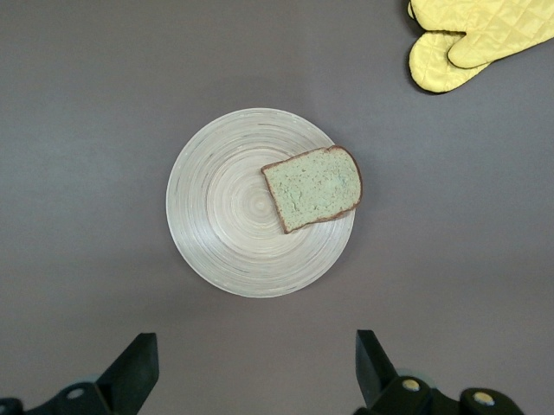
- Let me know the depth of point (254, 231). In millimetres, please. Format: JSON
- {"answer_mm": 564}
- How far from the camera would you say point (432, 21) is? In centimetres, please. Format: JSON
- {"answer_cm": 51.3}
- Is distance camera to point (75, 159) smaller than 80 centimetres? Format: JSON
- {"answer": true}
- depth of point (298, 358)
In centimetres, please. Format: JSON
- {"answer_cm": 58.4}
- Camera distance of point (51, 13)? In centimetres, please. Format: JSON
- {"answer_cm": 54.3}
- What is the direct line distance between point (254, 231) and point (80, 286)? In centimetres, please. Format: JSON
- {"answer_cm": 32.1}
